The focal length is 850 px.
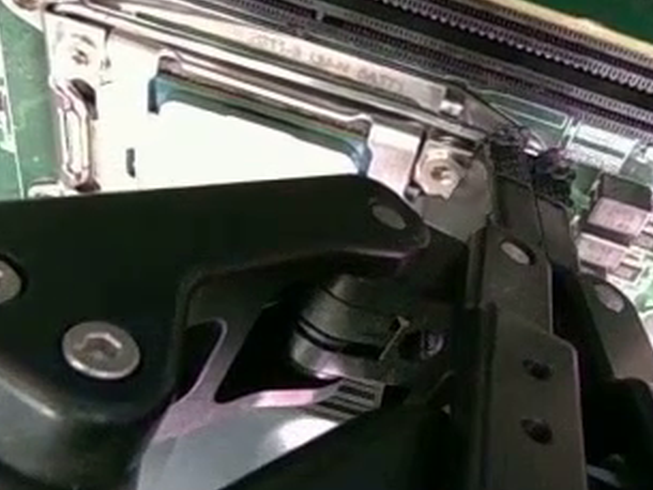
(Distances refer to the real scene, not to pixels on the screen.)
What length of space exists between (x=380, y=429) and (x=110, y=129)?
0.355ft

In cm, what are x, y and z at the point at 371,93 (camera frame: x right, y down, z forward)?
(0.8, -2.7, 15.4)

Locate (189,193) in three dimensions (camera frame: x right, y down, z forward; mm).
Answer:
(-15, -6, 99)

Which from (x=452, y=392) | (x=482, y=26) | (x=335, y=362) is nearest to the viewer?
(x=452, y=392)

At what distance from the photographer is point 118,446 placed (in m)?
0.073

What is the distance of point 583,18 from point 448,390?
0.152 ft

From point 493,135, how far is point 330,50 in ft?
0.108

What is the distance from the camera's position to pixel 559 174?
0.152 metres

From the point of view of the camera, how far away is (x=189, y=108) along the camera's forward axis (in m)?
0.160

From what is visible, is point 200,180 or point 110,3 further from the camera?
point 200,180

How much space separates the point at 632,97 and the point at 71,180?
116 millimetres

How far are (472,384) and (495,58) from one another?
7.3 centimetres

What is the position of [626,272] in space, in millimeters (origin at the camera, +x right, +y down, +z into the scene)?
(62, 6, 171)

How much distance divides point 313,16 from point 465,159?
0.038 m

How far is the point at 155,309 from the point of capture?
0.081m

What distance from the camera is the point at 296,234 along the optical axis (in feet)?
0.329

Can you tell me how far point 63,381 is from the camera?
71mm

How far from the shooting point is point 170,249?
0.294 ft

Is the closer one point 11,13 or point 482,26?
point 482,26

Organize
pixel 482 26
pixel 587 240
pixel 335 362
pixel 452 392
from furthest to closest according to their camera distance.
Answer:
pixel 587 240 > pixel 482 26 > pixel 335 362 > pixel 452 392

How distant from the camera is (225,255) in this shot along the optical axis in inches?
3.63

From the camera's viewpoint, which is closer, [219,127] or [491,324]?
[491,324]

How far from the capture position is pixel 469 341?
0.300ft
